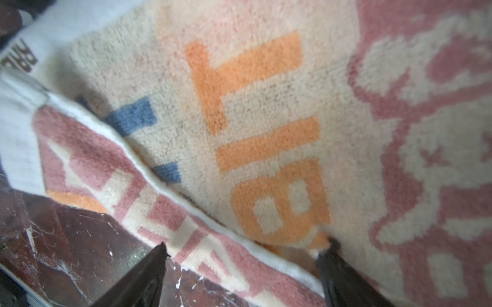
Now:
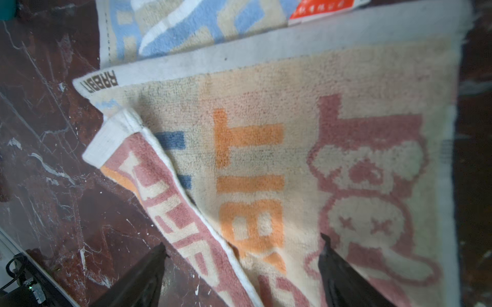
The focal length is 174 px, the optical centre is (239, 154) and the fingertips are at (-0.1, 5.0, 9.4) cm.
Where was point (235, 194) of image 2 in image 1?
[248, 167]
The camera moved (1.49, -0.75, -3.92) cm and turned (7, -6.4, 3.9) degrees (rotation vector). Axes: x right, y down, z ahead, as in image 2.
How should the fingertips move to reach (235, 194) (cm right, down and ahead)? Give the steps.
In image 1: (248, 167)
Lens distortion: small
Without the rotation = (248, 167) rotated by (-7, 6.4, -3.9) degrees = (270, 188)
Parallax in x = 270 - 235 = 35 px
Pixels from centre = 270 - 239 = 31 px
Depth = (focal length × move right - pixels from centre × move ahead) / parallax = (174 × 1.49 - 31 × (-3.92)) / 35 = (259.26 - (-121.52)) / 35 = 380.78 / 35 = 10.9 cm
Right of the camera ≈ -0.3 cm
Down from the camera ≈ 2.3 cm
Offset = (right, down, depth) - fingertips = (-0.3, 2.3, 10.9) - (-0.1, 5.0, 9.4) = (-0.2, -2.7, 1.5) cm
Is that point where the fingertips would close? no
